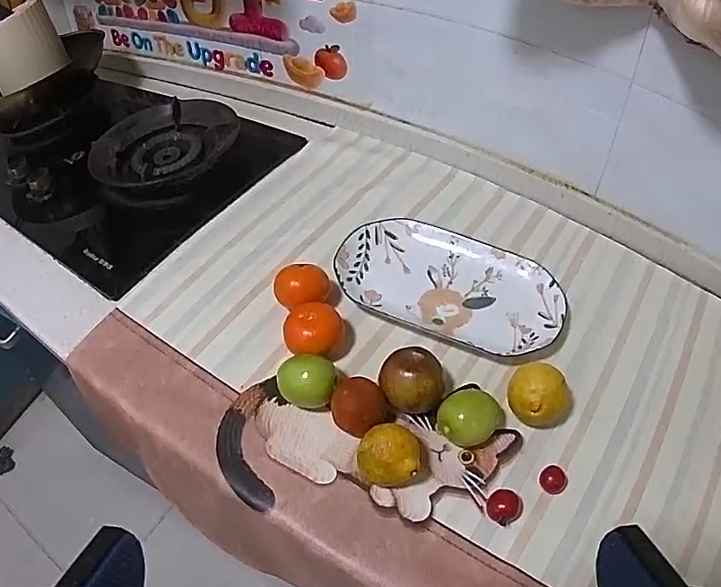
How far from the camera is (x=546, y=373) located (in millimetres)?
515

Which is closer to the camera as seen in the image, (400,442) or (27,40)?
(400,442)

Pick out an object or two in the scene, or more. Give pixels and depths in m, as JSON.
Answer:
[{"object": "gas hob", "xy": [133, 181], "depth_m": 0.747}, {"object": "floral oval plate", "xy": [509, 334], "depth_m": 0.604}, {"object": "cat-shaped mat", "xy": [312, 451], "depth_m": 0.523}]

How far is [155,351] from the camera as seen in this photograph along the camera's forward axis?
1.984 feet

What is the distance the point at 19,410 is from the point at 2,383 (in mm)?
133

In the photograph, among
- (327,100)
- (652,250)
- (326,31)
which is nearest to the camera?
(652,250)

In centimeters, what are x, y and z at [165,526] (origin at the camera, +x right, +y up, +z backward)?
(-48.7, -56.0, -120.6)

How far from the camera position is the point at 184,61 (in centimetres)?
101.4

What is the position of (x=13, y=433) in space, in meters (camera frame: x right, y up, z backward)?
(-1.048, -0.382, -1.374)

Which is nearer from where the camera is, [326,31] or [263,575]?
[326,31]

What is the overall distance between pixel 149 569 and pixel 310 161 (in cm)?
100.6

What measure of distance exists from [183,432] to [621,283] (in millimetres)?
568

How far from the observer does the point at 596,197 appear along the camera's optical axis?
713mm

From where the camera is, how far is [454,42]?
684 millimetres

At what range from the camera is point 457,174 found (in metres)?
0.811

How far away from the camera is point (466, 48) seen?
680 millimetres

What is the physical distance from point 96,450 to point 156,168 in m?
0.918

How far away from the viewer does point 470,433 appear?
1.632 ft
